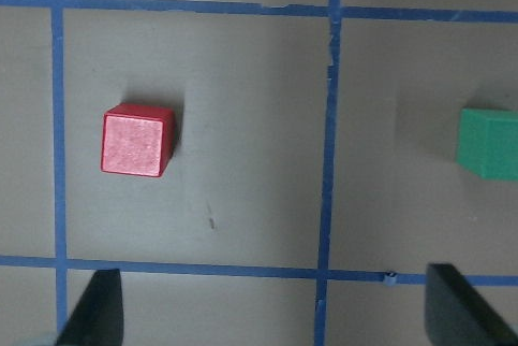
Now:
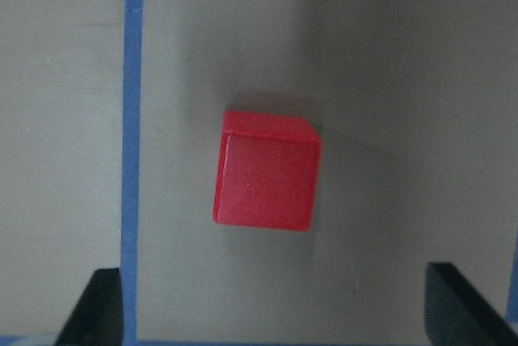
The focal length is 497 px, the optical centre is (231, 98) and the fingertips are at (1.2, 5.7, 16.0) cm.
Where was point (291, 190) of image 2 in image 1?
[149, 151]
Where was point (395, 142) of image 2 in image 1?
[229, 123]
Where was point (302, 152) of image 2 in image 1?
[157, 127]
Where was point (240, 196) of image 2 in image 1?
[117, 154]
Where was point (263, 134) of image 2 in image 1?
[130, 116]
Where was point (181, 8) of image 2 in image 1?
[88, 36]
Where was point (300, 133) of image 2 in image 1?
[157, 115]
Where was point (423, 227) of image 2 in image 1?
[251, 180]
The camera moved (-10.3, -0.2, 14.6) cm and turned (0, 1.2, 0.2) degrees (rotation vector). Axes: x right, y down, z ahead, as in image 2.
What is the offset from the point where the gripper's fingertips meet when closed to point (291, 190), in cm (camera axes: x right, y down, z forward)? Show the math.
Match in image 1: (149, 151)
Lens distortion: small
Corrected for the turn = (149, 151) rotated by (0, -1.2, -0.2) degrees = (138, 152)
Parallax in x = 138 - 291 = -153 px
Pixels from centre = 138 - 231 = -93 px
Depth = (focal length * move right - pixels from centre * move ahead) / parallax = (497 * (-10.3) - (-93) * 14.6) / (-153) = (-5119.1 - (-1357.8)) / (-153) = -3761.3 / (-153) = 24.6 cm
Right of the camera = (x - centre x) * depth / focal length = (291 - 231) * 24.6 / 497 = 3.0 cm
Down from the camera = (y - centre y) * depth / focal length = (190 - 98) * 24.6 / 497 = 4.6 cm
From the fingertips = (right, down, depth) - fingertips = (3.0, 4.6, 24.6) - (1.2, 5.7, 16.0) = (1.8, -1.1, 8.6) cm
Is that point where the fingertips would close? no
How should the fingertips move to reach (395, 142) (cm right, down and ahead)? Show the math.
Match in image 1: (229, 123)
Lens distortion: small
Corrected for the turn = (229, 123) rotated by (0, -1.2, -0.2) degrees = (219, 123)
Parallax in x = 219 - 395 = -176 px
Pixels from centre = 219 - 231 = -12 px
Depth = (focal length * move right - pixels from centre * move ahead) / parallax = (497 * (-10.3) - (-12) * 14.6) / (-176) = (-5119.1 - (-175.2)) / (-176) = -4943.9 / (-176) = 28.1 cm
Right of the camera = (x - centre x) * depth / focal length = (395 - 231) * 28.1 / 497 = 9.3 cm
Down from the camera = (y - centre y) * depth / focal length = (142 - 98) * 28.1 / 497 = 2.5 cm
From the fingertips = (right, down, depth) - fingertips = (9.3, 2.5, 28.1) - (1.2, 5.7, 16.0) = (8.1, -3.2, 12.1) cm
Is that point where the fingertips would close? no
